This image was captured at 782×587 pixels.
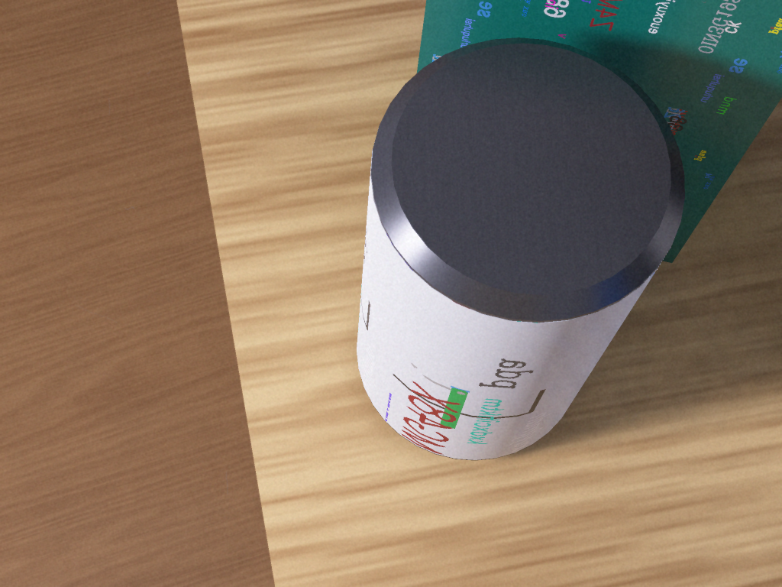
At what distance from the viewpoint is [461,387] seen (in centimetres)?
29.7

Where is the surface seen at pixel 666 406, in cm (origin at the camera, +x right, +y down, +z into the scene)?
(8.1, 3.3, 37.0)

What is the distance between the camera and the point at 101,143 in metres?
1.147

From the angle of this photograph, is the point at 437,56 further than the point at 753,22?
Yes

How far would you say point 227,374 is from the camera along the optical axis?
107.3cm

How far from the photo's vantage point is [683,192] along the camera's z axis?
26.3cm

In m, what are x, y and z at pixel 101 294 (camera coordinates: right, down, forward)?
(-0.251, 0.001, 1.093)

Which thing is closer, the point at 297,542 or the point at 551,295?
the point at 551,295

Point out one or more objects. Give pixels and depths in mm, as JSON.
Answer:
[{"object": "can", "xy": [507, 239], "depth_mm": 253}]

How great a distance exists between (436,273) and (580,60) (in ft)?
0.191

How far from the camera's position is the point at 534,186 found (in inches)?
10.15

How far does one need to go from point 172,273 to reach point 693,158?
2.696ft

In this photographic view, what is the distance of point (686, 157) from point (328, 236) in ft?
0.371

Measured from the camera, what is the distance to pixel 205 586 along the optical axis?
1.007m

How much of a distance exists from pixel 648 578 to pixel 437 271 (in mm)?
145

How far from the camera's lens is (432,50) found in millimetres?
309

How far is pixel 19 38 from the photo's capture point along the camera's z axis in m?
1.183

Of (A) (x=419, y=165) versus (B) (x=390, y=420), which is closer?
(A) (x=419, y=165)
